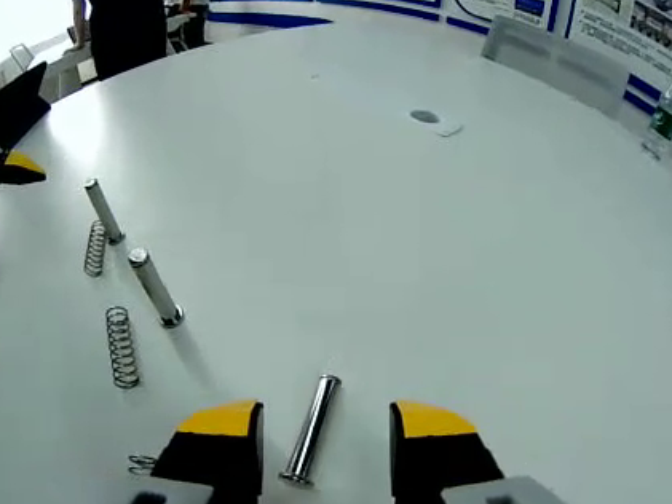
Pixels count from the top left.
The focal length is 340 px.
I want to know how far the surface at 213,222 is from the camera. 0.248 m
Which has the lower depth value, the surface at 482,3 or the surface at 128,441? The surface at 128,441
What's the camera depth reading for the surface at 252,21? 2.901 m
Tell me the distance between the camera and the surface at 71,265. 0.209 m
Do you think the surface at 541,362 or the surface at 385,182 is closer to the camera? The surface at 541,362
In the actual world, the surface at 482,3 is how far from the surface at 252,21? 2.483 m
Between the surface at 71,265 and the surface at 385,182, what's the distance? 0.280 m
